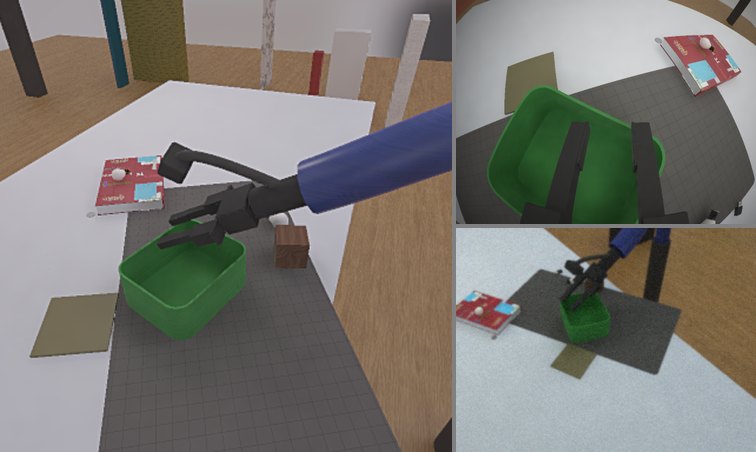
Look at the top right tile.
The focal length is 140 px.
The left/right displacement of the book relative to the tool tip is 174 mm right.
Seen from the wrist camera, the coin is offset from the fingertips by 92 mm right.
The approach-axis offset between the TCP and the coin is 232 mm.
